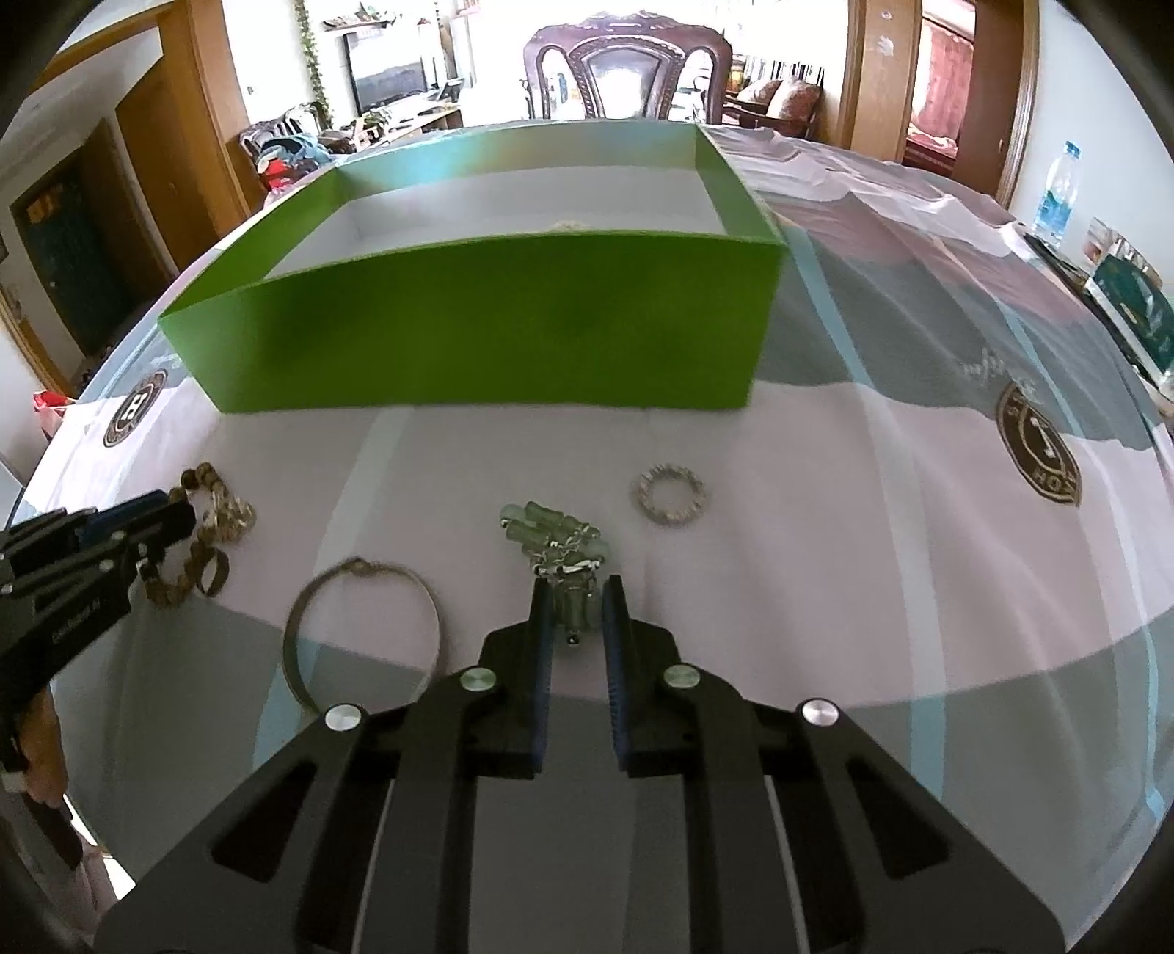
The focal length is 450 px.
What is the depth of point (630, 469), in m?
0.159
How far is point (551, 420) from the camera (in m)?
0.175
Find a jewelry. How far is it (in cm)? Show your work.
Position in the image: (666, 472)
Edges: (647, 470), (695, 519)
Apparent size = sqrt((695 - 647)^2 + (519 - 470)^2) = 69 px
Real size ≈ 2.4 cm
Distance from the camera = focal length * real size / apparent size = 450 * 2.4 / 69 = 15.7 cm
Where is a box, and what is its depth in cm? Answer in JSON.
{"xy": [596, 260], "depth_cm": 12.3}
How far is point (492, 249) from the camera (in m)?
0.121
